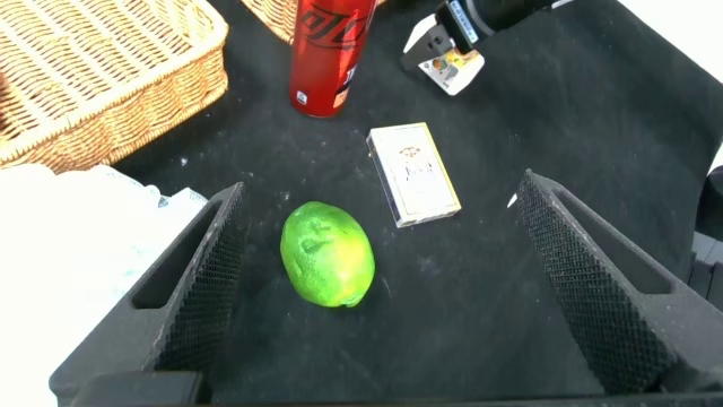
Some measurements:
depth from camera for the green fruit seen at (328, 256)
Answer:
It's 24.6 centimeters away.
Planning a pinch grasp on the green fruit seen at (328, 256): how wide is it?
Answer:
Approximately 6.5 centimeters.
